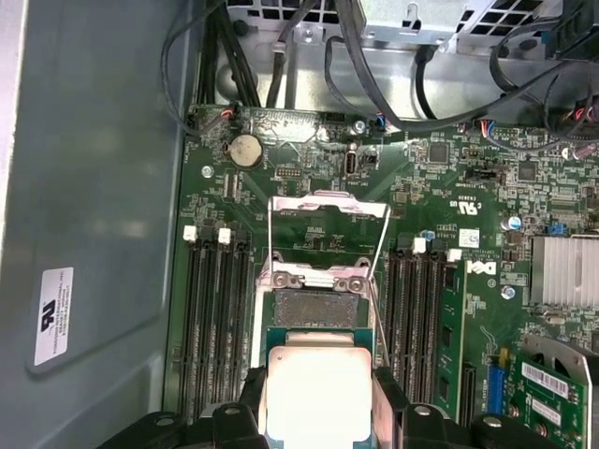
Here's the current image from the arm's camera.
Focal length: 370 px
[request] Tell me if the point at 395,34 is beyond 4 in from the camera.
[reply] Yep
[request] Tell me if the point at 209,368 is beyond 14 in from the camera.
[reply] Nope
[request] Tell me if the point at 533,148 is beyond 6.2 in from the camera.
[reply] Yep
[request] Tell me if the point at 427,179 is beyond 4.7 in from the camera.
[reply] Yep
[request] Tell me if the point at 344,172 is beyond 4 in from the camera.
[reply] Yep
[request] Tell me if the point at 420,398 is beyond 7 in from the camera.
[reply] Yep
